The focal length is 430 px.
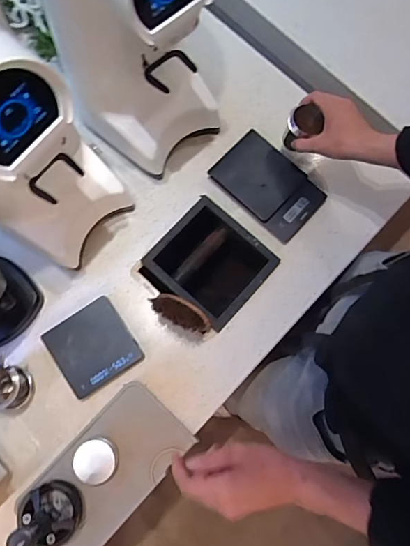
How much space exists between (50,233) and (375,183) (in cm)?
56.7

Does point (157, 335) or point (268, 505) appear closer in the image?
point (268, 505)

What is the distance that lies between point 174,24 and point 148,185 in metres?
0.308

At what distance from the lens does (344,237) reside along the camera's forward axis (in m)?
0.745

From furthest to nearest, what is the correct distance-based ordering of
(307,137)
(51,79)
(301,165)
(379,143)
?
(301,165)
(307,137)
(379,143)
(51,79)

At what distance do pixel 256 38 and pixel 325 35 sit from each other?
0.471 ft

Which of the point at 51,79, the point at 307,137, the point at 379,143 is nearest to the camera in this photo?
the point at 51,79

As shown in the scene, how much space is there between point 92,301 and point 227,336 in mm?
229

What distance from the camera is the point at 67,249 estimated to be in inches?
27.12

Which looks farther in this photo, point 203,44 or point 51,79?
point 203,44

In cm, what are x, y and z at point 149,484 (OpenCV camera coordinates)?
(-8.4, 32.2, 65.4)

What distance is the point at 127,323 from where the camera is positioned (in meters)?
0.705

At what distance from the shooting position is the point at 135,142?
2.313ft

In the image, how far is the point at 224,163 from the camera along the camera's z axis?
733 millimetres

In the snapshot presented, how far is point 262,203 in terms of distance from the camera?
736 mm

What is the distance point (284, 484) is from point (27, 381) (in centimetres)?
44.2

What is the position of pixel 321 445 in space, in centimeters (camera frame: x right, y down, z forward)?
(16.9, 24.9, 62.0)

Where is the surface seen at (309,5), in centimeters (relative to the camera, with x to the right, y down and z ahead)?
(21.7, -55.1, 87.4)

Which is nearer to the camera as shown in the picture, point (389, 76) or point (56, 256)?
point (56, 256)

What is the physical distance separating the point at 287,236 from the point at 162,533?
1095 mm

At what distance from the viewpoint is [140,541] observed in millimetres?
1314

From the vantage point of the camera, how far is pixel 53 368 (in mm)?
688

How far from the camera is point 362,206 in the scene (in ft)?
2.482
